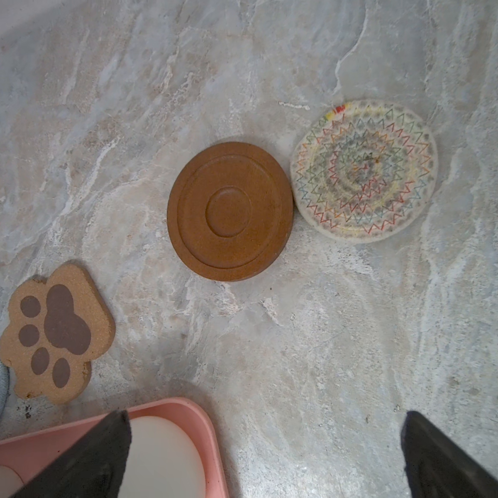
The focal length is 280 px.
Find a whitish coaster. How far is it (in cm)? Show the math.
Location: (363, 170)
Edge pixels: (355, 100), (374, 241)
Span in the image = √((374 - 355)² + (241 - 100)²) = 142 px
True span ≈ 10.8 cm
Distance from the camera = focal length × true span / span in the image = 280 × 10.8 / 142 = 21.3 cm
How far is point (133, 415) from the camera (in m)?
0.234
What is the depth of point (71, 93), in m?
0.288
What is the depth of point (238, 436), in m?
0.222
